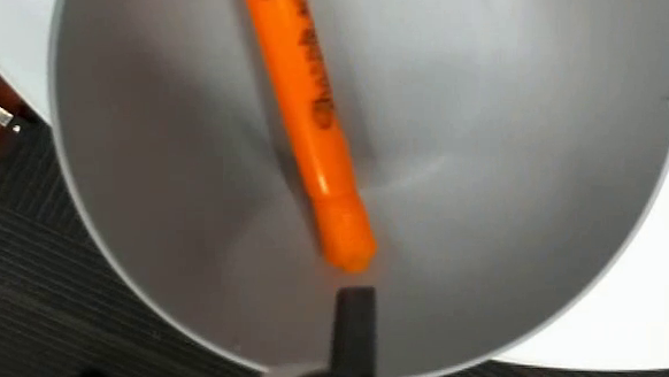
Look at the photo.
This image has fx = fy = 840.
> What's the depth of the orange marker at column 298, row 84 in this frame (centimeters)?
26.0 centimeters
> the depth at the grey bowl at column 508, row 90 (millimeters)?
287 millimeters
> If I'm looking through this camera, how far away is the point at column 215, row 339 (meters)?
0.237 meters
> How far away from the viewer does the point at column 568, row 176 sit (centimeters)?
26.6 centimeters
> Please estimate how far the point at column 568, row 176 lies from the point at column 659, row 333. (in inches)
4.7 inches
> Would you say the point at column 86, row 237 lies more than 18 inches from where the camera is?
yes
